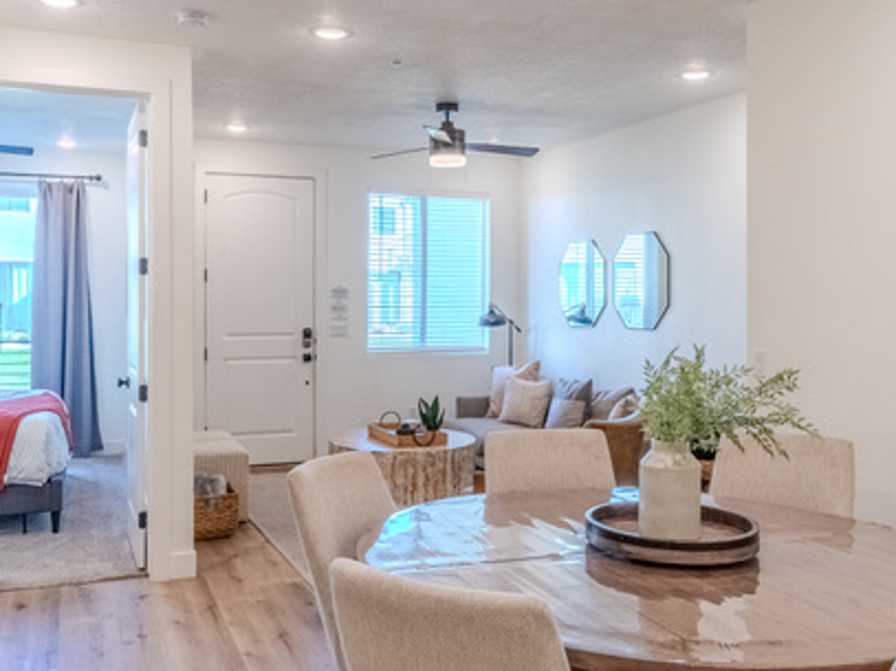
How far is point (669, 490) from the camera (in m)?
2.10
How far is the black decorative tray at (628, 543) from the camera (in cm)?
204.5
